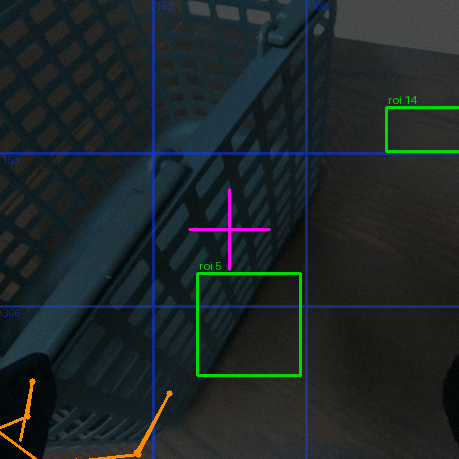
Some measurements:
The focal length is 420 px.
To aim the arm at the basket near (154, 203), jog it 36 millimeters left and 9 millimeters up.
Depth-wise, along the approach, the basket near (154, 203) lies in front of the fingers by 82 millimeters.
